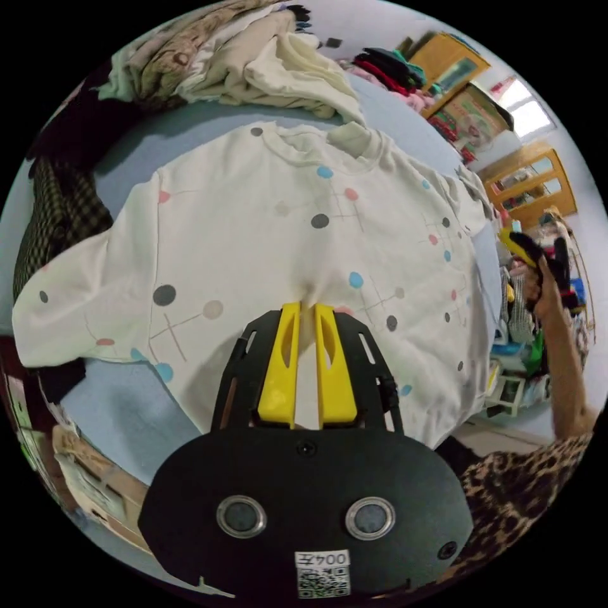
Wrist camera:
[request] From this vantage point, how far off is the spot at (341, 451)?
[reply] 45 millimetres
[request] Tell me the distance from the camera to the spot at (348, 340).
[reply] 94 millimetres
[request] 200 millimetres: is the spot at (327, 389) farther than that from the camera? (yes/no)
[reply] no
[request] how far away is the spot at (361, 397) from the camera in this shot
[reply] 66 millimetres
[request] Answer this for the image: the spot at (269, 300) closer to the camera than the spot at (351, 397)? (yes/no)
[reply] no
